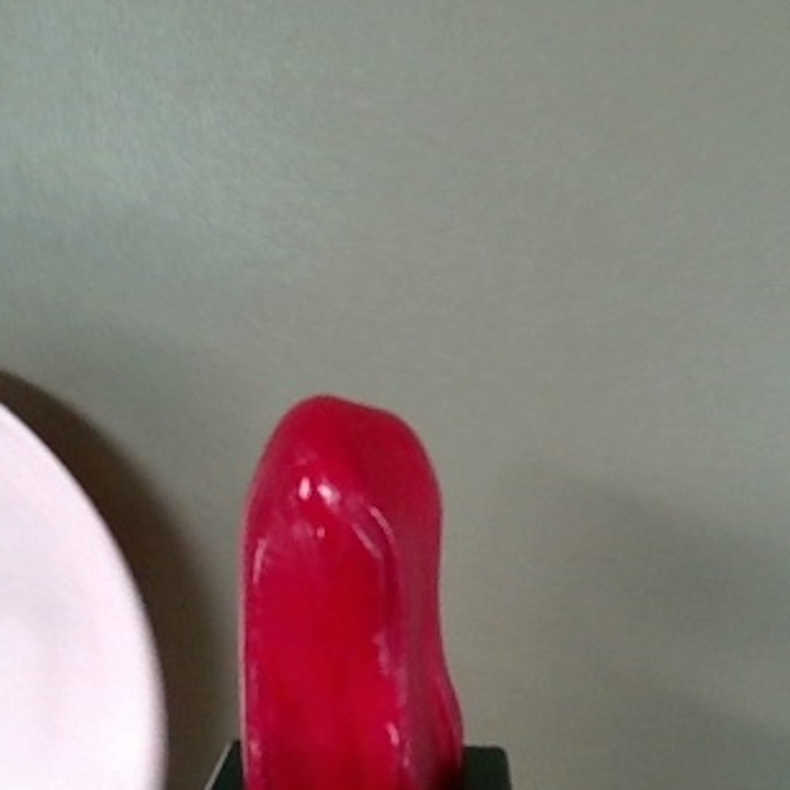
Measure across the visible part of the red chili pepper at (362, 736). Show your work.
Real size ≈ 3.0 cm
Endpoints: (243, 731), (460, 741)
Apparent size = sqrt((460 - 243)^2 + (741 - 731)^2) = 217 px
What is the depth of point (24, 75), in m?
0.255
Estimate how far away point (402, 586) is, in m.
0.122
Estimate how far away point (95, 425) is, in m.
0.263
